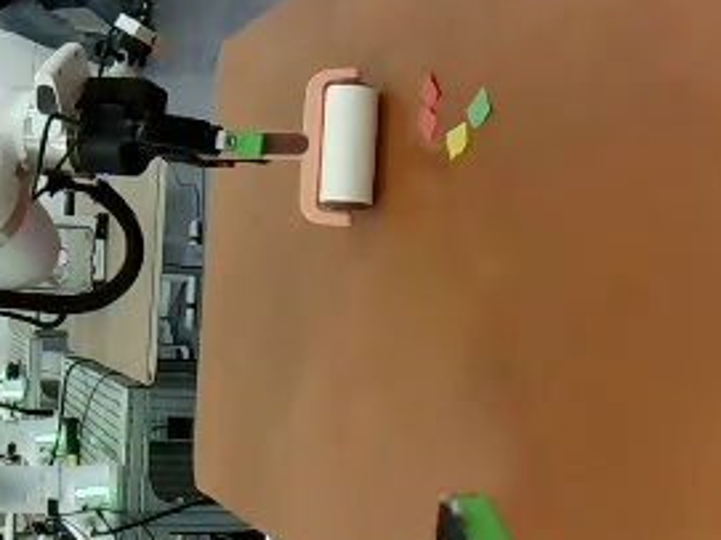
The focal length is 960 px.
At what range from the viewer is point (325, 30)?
103.7 cm

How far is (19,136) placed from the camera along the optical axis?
851 millimetres

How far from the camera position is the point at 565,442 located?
596 mm

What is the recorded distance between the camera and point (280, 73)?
113.9 cm

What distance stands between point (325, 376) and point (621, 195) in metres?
0.464

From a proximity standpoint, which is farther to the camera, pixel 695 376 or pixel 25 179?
pixel 25 179

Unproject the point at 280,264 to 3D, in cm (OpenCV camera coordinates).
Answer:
(-9.2, -0.6, 111.4)

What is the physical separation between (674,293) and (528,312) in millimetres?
148

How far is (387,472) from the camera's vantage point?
0.817 m

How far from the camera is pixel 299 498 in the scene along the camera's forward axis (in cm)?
98.9

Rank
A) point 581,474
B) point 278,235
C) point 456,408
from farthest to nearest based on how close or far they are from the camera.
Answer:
1. point 278,235
2. point 456,408
3. point 581,474

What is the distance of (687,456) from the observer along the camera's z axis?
49.5 cm

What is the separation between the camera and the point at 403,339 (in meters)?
0.823

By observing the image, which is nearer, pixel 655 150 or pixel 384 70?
pixel 655 150

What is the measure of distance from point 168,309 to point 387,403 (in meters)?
1.166

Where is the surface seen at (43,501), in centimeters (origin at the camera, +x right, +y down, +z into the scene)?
(-67.9, 50.7, 197.3)

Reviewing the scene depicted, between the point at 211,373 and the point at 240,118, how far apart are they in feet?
1.134

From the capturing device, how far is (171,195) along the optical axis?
2023 mm

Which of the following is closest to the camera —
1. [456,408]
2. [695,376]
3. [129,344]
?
[695,376]

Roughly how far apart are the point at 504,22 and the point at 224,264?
66.2cm

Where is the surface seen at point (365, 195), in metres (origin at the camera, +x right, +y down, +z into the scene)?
(0.005, -0.065, 0.839)

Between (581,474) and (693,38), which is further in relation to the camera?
(581,474)

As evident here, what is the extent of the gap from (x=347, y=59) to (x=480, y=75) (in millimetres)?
283
